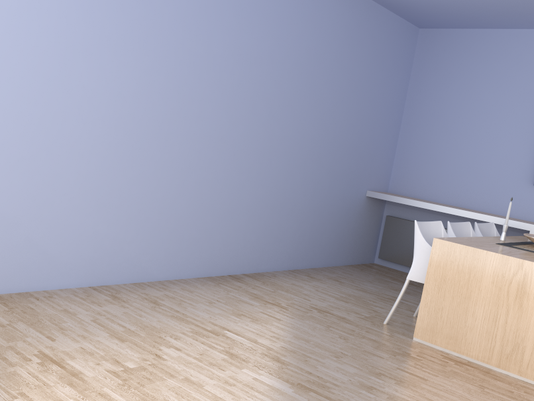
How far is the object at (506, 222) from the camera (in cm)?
459.1
